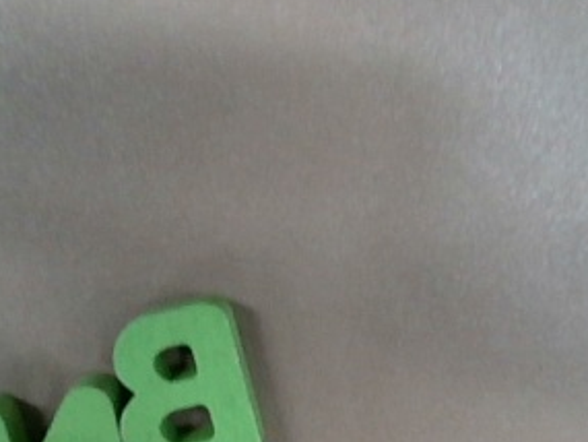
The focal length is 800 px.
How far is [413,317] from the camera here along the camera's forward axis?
144mm

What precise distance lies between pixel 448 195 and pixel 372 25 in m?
0.03

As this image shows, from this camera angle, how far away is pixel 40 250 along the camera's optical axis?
14.8 cm

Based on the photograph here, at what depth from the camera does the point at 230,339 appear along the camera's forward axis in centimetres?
13.9

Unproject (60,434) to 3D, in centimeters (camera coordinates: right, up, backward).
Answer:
(-4.2, -3.9, -14.3)

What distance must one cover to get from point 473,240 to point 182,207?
53mm

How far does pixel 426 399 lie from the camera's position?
0.15 meters

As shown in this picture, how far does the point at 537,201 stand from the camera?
0.14 meters

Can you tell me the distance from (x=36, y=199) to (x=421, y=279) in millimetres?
71

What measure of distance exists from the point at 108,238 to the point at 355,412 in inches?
2.20

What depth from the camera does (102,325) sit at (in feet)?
0.49

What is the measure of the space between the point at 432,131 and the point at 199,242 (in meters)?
0.05

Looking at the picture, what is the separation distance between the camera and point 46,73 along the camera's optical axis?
5.70 inches

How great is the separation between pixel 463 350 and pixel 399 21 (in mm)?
59

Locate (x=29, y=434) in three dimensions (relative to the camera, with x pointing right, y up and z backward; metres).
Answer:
(-0.051, -0.041, -0.152)

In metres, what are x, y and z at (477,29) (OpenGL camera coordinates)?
(0.031, 0.032, -0.139)

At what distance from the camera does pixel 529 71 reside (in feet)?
0.46

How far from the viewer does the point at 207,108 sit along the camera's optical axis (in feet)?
0.47
